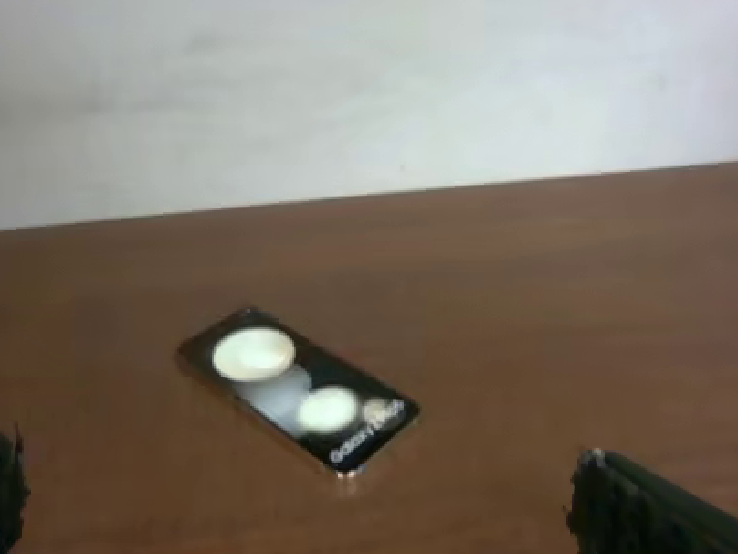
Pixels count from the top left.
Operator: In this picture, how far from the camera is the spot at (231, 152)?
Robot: 0.589 m
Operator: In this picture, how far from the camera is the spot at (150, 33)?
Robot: 0.519 m
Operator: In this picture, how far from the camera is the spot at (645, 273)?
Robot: 0.497 m
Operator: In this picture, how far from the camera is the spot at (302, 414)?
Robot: 0.357 m
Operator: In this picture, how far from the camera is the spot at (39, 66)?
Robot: 0.517 m
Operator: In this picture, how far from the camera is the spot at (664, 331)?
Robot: 0.431 m
